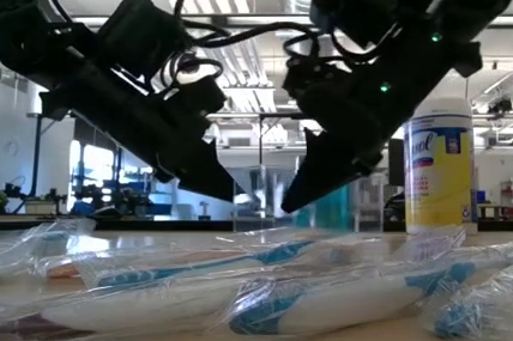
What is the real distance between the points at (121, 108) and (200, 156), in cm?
8.6
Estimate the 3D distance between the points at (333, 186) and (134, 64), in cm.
22.9
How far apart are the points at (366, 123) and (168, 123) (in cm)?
21.7
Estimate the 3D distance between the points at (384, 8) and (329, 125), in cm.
13.0
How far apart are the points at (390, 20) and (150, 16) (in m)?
0.228
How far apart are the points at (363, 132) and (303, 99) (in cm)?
4.7
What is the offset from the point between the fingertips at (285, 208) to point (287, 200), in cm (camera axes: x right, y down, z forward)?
0.1, -0.8, -0.6
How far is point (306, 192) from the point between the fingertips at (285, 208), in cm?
2.8
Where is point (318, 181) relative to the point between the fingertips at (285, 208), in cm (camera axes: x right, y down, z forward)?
2.9, -2.6, -1.7
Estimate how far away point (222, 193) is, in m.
0.408
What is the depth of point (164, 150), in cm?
31.8
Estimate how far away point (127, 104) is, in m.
0.375
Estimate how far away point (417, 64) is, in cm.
32.4
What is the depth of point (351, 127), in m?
0.261
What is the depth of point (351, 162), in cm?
32.1
